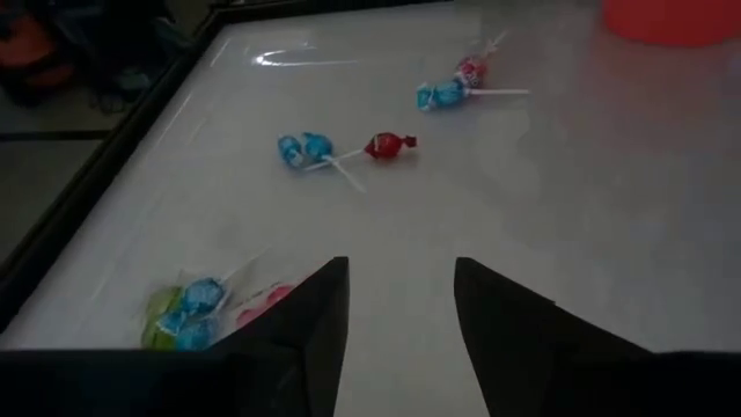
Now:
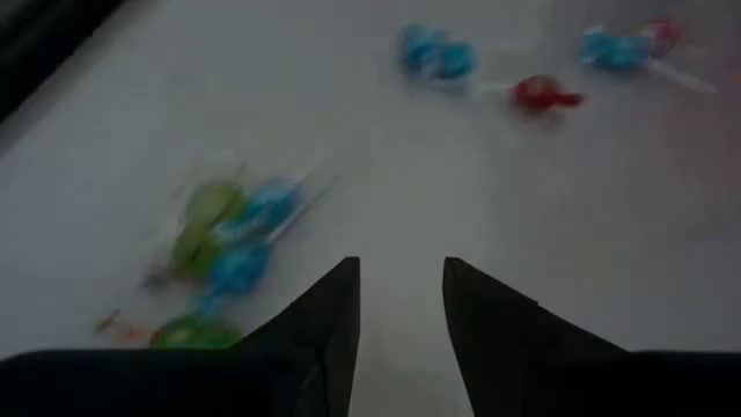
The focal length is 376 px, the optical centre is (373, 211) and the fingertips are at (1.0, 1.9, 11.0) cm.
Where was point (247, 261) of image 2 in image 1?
[198, 333]
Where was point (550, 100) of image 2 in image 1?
[397, 145]
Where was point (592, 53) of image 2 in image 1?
[424, 102]
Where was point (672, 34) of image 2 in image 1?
[476, 67]
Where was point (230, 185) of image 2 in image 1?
[174, 287]
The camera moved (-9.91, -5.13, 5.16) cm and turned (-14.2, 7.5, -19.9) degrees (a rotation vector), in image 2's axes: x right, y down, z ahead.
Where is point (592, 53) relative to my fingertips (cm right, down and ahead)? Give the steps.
Match in image 1: (424, 102)
Lens distortion: small
With the camera's turn undone = (424, 102) rotated by (14.2, -7.5, 19.9) degrees = (432, 14)
Shift in x = 432 - 592 = -160 px
Pixels from centre = 432 - 373 = 59 px
Depth = (focal length · move right - pixels from centre · move ahead) / shift = (376 · (-9.91) - 59 · 5.16) / (-160) = (-3726.16 - 304.44) / (-160) = -4030.6 / (-160) = 25.2 cm
Right of the camera ≈ 14.9 cm
Down from the camera ≈ -10.7 cm
Offset = (right, down, depth) - fingertips = (14.9, -10.7, 25.2) - (1.0, 1.9, 11.0) = (13.9, -12.6, 14.2) cm
Between the fingers? no
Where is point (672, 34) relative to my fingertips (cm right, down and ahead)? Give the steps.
Match in image 1: (476, 67)
Lens distortion: small
With the camera's turn undone = (476, 67) rotated by (14.2, -7.5, 19.9) degrees = (497, -2)
Shift in x = 497 - 672 = -175 px
Pixels from centre = 497 - 373 = 124 px
Depth = (focal length · move right - pixels from centre · move ahead) / shift = (376 · (-9.91) - 124 · 5.16) / (-175) = (-3726.16 - 639.84) / (-175) = -4366 / (-175) = 24.9 cm
Right of the camera ≈ 20.1 cm
Down from the camera ≈ -12.0 cm
Offset = (right, down, depth) - fingertips = (20.1, -12.0, 24.9) - (1.0, 1.9, 11.0) = (19.1, -13.9, 13.9) cm
Between the fingers? no
